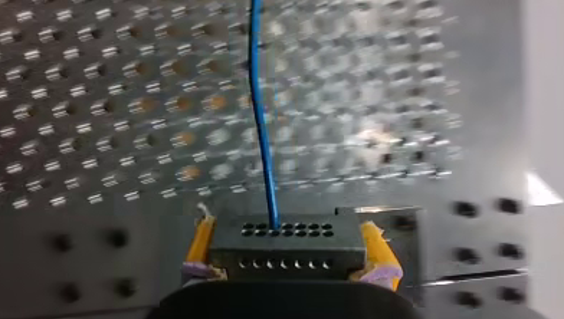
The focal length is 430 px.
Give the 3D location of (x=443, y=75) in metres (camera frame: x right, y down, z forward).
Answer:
(0.097, -0.050, 0.261)

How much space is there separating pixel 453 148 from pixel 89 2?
22.3cm

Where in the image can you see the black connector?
(285,243)

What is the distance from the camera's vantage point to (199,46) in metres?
0.242

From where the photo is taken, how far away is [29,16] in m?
0.231

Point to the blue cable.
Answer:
(262,115)

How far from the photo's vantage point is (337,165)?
25.8 centimetres

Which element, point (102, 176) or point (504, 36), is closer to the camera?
point (102, 176)

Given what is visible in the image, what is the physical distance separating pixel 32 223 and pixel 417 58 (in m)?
0.239

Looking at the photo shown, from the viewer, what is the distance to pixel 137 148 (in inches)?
9.59

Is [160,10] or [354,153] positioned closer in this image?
[160,10]

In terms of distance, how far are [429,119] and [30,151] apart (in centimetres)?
22.8

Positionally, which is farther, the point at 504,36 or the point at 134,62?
the point at 504,36

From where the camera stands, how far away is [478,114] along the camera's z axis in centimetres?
26.6

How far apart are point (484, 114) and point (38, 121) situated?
0.843ft

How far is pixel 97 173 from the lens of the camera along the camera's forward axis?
0.795 ft

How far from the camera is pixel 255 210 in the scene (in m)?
0.255

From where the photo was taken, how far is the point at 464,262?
274 millimetres

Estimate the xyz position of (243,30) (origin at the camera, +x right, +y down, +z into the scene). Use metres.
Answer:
(-0.021, -0.072, 0.245)
